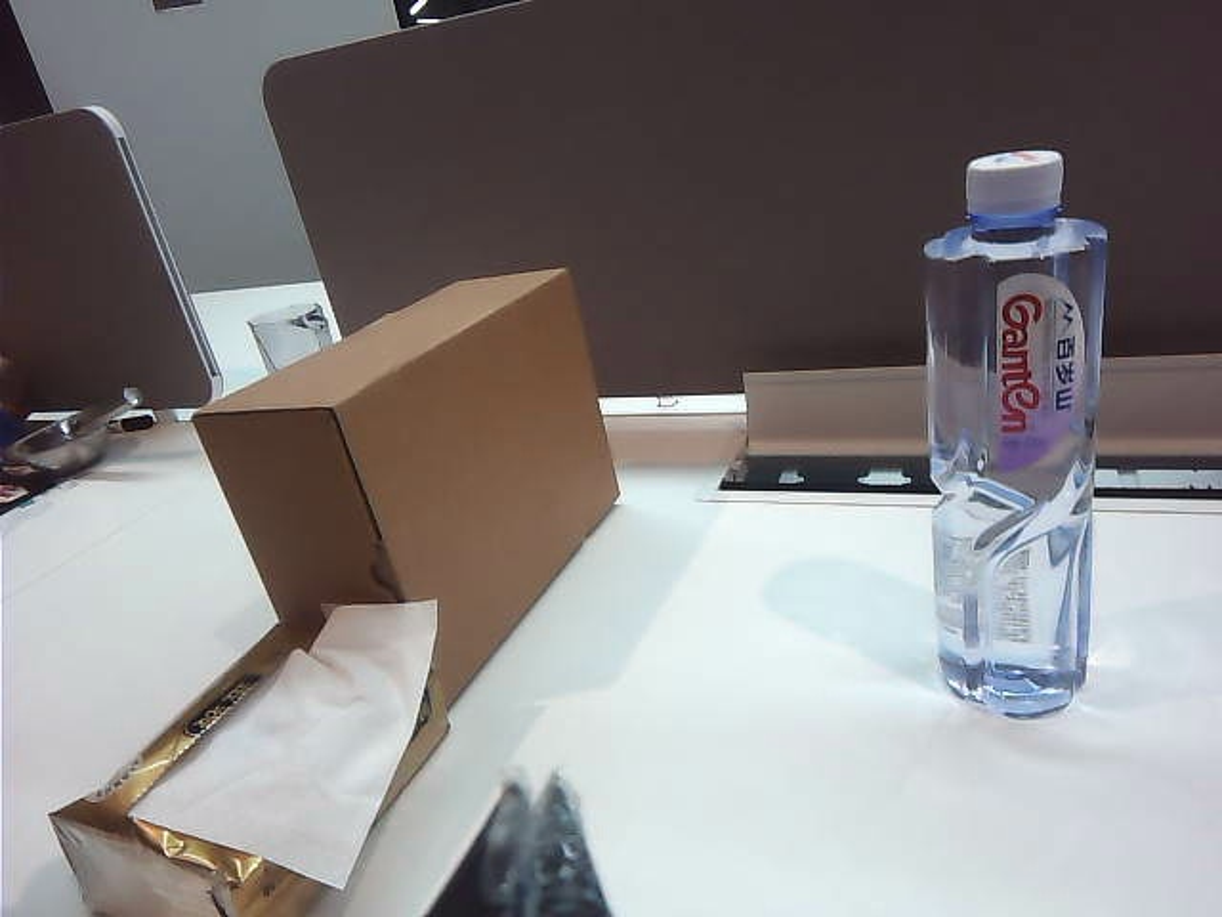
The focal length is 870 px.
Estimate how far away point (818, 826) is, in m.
0.349
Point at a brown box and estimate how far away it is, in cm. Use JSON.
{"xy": [422, 440], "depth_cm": 42.9}
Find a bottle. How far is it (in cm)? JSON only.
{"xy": [1012, 440], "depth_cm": 32.8}
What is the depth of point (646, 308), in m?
0.717
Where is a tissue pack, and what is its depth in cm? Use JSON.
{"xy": [270, 765], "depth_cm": 35.4}
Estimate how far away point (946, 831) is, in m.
0.335
